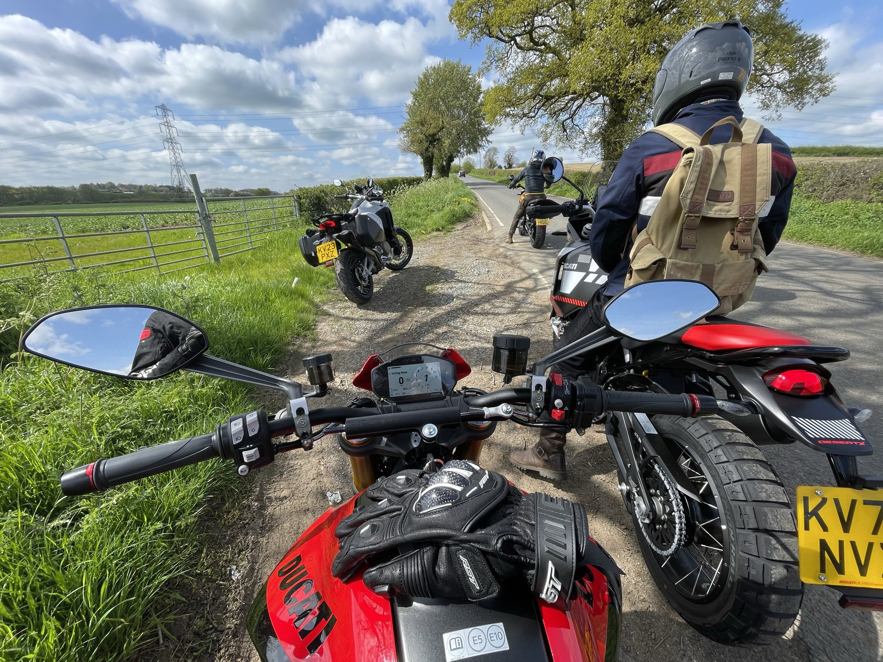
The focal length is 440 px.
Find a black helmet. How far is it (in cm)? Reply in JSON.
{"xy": [703, 68], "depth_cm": 107.4}
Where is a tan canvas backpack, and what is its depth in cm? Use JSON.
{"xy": [708, 213], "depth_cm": 93.1}
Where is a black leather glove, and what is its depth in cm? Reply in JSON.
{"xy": [497, 554], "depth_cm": 49.1}
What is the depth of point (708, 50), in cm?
107.4
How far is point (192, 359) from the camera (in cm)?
63.3
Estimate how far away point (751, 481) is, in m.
0.776
